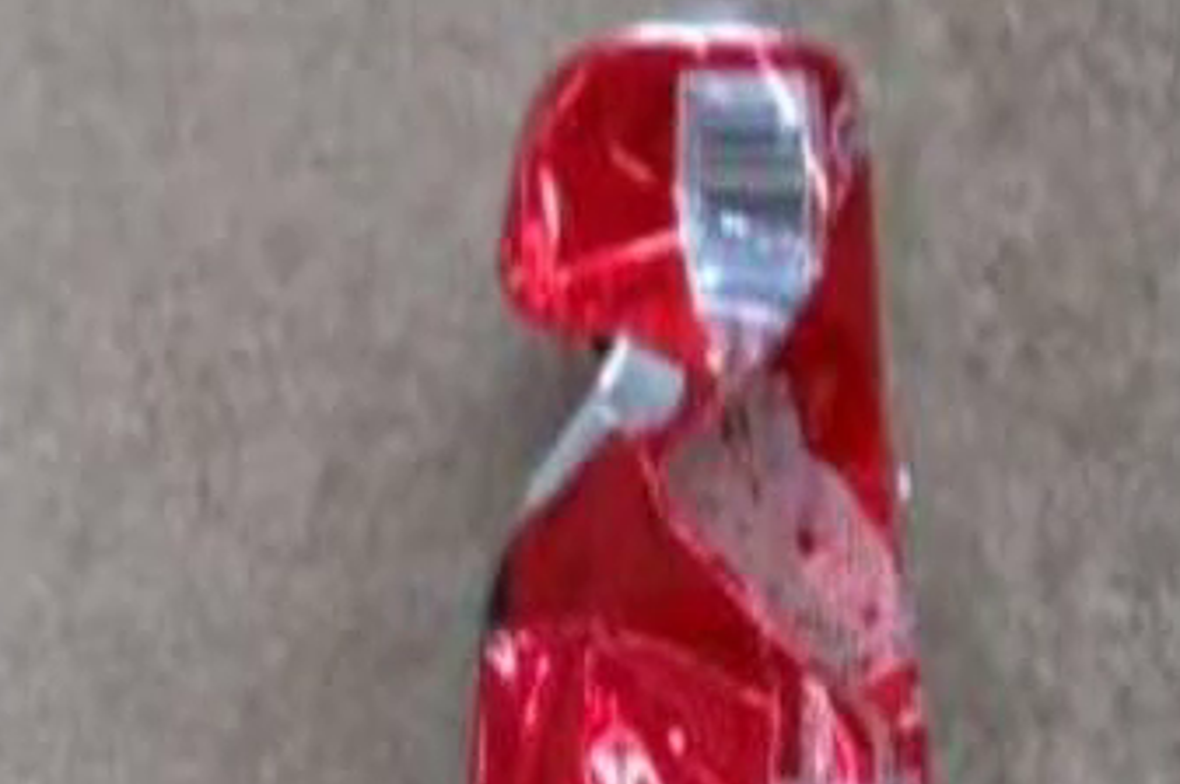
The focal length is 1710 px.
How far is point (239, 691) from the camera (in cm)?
27.7
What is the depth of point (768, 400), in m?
0.242
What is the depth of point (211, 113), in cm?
31.2
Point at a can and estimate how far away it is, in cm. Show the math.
Position in the image: (712, 631)
Opposite edges: (498, 553), (904, 574)
Apparent size = sqrt((904 - 498)^2 + (574 - 553)^2) = 407 px
Physical size: about 5.7 cm
Distance = focal length * physical size / apparent size = 1710 * 5.7 / 407 = 23.9 cm
